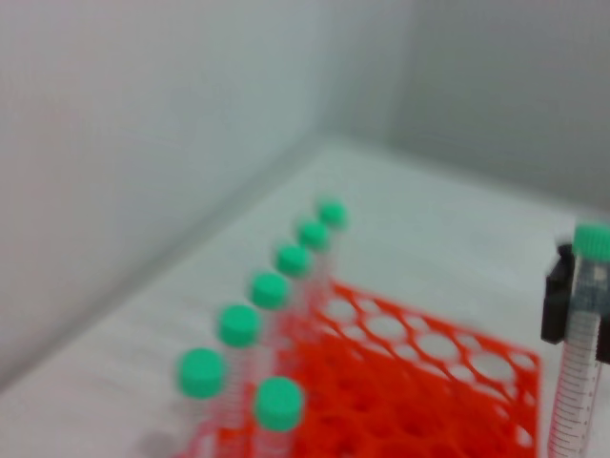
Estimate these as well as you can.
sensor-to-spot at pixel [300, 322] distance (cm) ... 40.4
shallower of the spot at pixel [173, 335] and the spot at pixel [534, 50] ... spot at pixel [173, 335]
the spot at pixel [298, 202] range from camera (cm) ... 71.1
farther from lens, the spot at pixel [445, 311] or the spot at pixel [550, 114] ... spot at pixel [550, 114]
